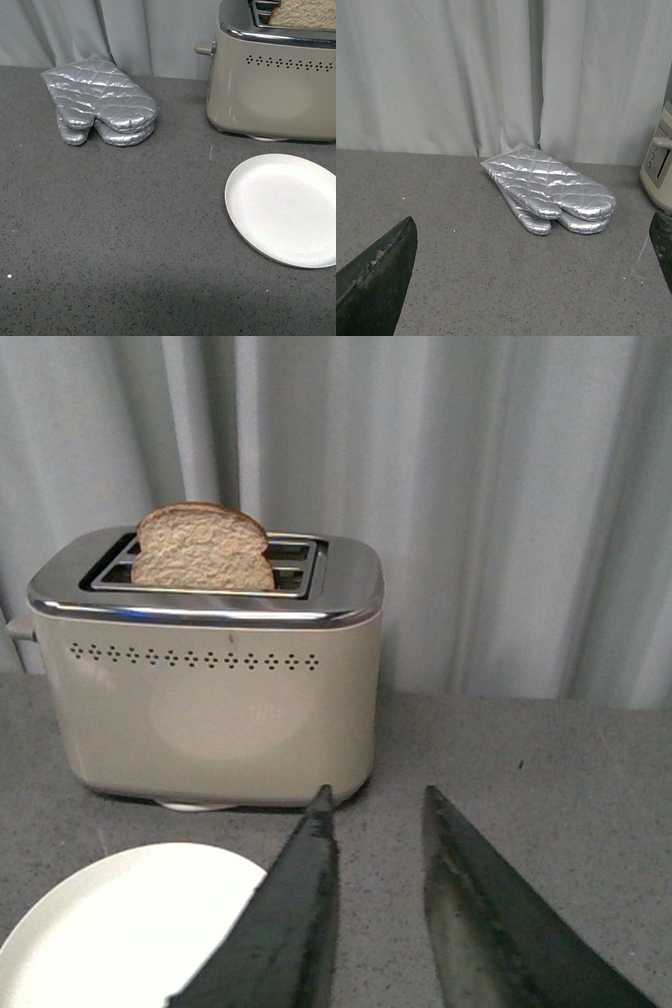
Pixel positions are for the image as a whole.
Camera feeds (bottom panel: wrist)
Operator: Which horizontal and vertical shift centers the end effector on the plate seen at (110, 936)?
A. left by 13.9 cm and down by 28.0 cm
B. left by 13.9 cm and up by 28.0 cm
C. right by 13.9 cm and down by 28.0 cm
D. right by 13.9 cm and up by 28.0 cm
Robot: A. left by 13.9 cm and down by 28.0 cm
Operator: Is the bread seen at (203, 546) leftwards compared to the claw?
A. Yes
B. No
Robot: A. Yes
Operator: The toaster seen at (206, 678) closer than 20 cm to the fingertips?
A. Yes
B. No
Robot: B. No
